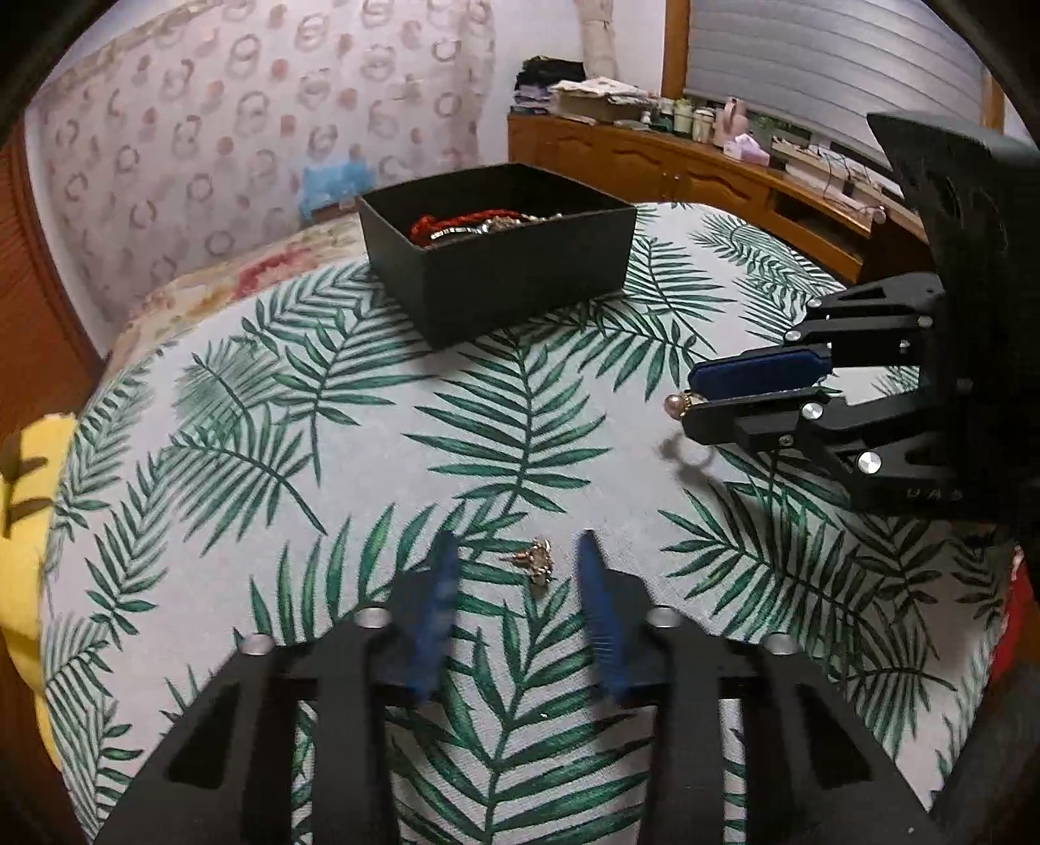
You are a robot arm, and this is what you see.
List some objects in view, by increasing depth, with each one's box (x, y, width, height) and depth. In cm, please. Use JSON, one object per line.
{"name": "small gold jewelry", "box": [502, 538, 52, 50], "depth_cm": 12.8}
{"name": "black box", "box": [359, 164, 277, 184], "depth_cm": 17.0}
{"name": "pink tissue box", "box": [723, 140, 47, 26], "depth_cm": 92.5}
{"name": "wooden cabinet", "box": [509, 115, 425, 168], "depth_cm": 127.2}
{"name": "blue plastic bag", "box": [299, 160, 76, 62], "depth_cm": 144.8}

